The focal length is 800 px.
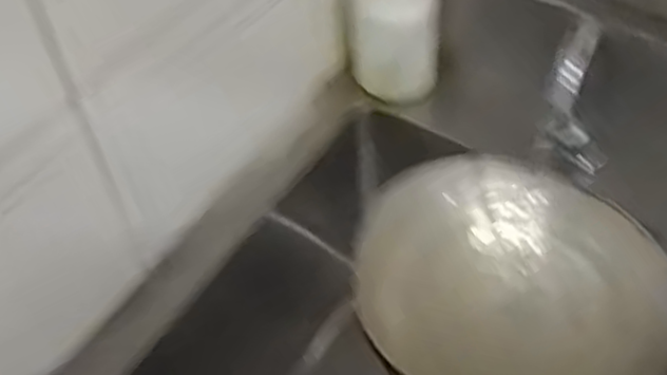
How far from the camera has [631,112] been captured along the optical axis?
79.2cm

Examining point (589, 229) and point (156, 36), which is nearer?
point (156, 36)

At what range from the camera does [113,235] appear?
0.72 meters

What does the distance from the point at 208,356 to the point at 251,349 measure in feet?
0.22

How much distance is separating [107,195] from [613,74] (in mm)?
485

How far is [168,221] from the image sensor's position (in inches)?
30.38

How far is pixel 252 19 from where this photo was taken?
0.70 metres

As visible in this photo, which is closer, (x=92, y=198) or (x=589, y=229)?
(x=92, y=198)

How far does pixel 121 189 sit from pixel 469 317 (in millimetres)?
338

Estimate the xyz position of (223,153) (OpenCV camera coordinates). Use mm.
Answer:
(-103, -33, 773)

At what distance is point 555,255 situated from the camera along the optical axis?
0.74 metres

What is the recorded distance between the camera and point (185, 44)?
0.66 m

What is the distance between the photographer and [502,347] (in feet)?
2.48

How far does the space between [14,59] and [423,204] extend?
37.8cm

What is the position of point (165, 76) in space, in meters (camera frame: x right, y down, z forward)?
(-0.136, -0.092, 0.668)

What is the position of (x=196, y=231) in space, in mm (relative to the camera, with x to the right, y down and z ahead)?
(-132, 42, 807)

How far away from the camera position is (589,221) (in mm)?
759

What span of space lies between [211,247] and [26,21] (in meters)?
0.33

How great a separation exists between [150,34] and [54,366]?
0.993 feet

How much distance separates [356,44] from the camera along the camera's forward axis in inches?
35.38
